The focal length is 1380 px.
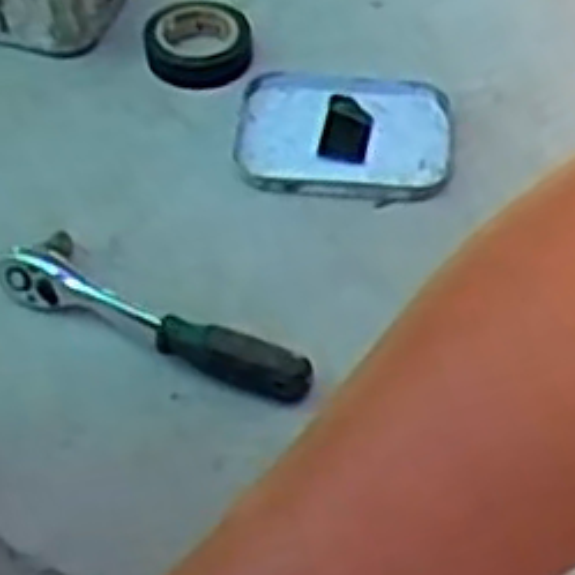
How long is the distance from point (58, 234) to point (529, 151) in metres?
0.24

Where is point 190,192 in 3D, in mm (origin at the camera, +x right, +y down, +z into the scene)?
(-46, -46, 680)

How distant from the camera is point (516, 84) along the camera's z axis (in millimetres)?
749

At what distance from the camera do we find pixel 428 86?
73.1 cm

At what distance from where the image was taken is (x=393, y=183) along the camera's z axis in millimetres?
680

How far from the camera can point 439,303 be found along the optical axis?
0.33m

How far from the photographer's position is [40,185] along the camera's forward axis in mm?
681

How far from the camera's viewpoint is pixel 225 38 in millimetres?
737

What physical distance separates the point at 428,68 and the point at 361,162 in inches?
3.44

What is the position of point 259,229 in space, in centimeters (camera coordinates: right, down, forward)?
(-1.3, -2.8, 67.1)

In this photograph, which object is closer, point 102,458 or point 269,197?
point 102,458

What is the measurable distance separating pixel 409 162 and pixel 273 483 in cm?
39.2

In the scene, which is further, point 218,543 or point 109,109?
point 109,109

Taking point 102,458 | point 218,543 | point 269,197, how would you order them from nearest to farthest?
point 218,543
point 102,458
point 269,197

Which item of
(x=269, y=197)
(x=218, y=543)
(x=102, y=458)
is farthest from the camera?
(x=269, y=197)

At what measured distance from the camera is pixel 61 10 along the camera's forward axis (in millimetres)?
719

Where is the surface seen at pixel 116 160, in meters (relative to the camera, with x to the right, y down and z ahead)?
(-0.083, -0.062, 0.691)

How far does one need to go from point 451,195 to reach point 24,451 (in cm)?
24.3

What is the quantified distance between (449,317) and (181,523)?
281 millimetres

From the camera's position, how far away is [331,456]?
1.055 ft

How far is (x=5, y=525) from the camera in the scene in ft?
1.87

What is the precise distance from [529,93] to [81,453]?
301mm
